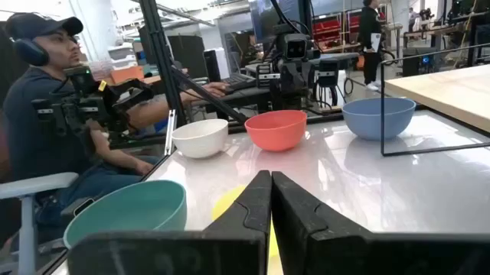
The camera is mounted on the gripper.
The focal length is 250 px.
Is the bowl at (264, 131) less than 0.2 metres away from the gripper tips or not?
Nope.

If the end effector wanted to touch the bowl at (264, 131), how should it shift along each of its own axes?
Right 0.023 metres; down 0.119 metres; forward 0.426 metres.

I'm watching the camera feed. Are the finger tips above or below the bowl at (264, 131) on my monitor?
Below.

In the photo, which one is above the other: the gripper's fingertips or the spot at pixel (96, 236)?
The gripper's fingertips.

